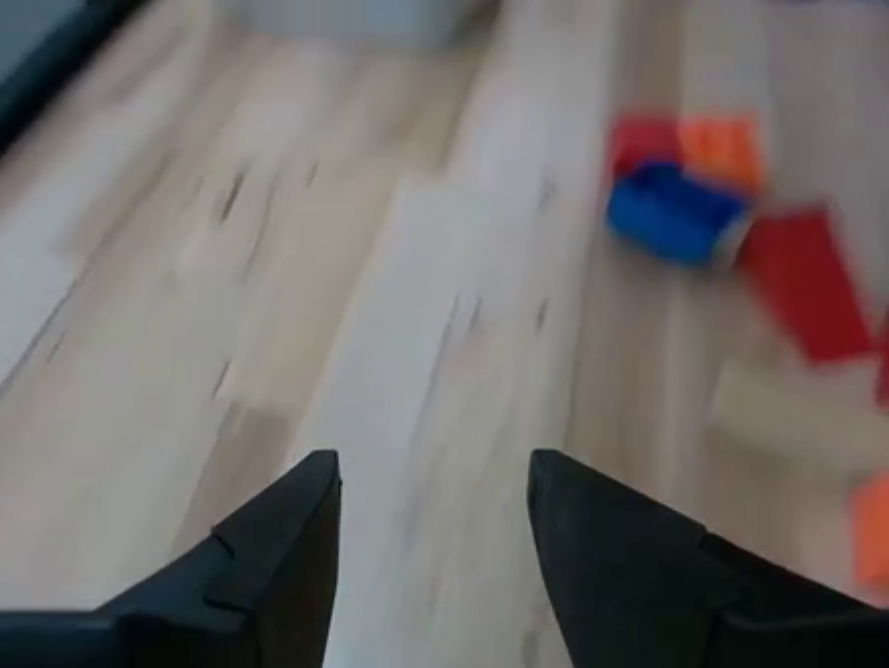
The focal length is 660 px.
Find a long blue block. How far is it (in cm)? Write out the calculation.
Location: (670, 212)
Edge pixels: (616, 185), (719, 237)
Apparent size = √((719 − 616)² + (237 − 185)²) = 115 px
Actual size ≈ 4.7 cm
Depth = focal length × actual size / apparent size = 660 × 4.7 / 115 = 27.0 cm
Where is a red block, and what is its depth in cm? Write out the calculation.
Location: (791, 263)
Edge pixels: (772, 214), (825, 360)
Apparent size = √((825 − 772)² + (360 − 214)²) = 155 px
Actual size ≈ 6.2 cm
Depth = focal length × actual size / apparent size = 660 × 6.2 / 155 = 26.4 cm
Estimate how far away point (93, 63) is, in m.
0.421
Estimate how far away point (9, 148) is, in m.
0.374
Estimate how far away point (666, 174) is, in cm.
28.2
